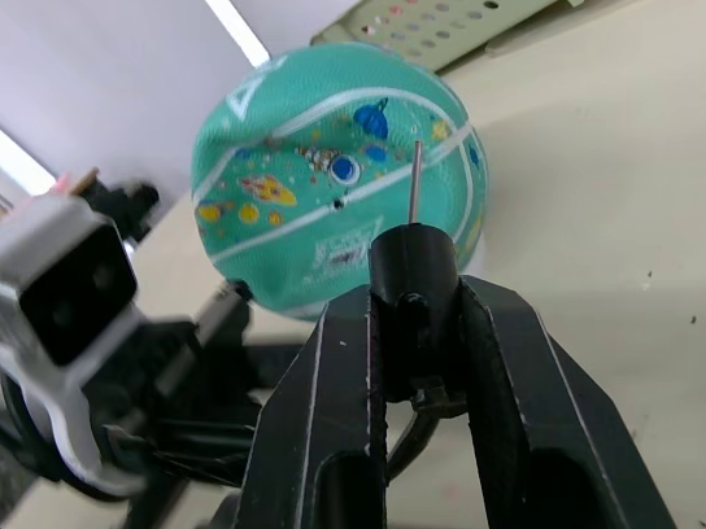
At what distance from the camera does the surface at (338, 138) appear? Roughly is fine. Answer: 254 mm.
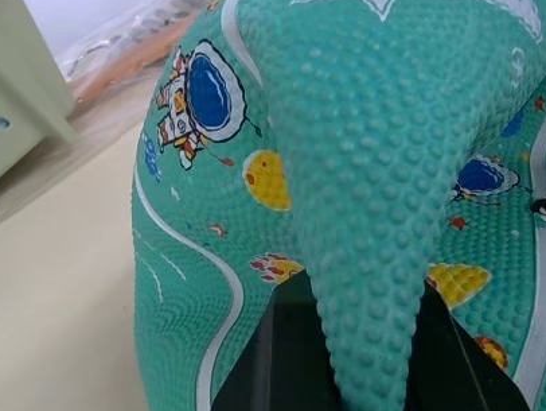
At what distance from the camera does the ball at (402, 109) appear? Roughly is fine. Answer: 67 mm.
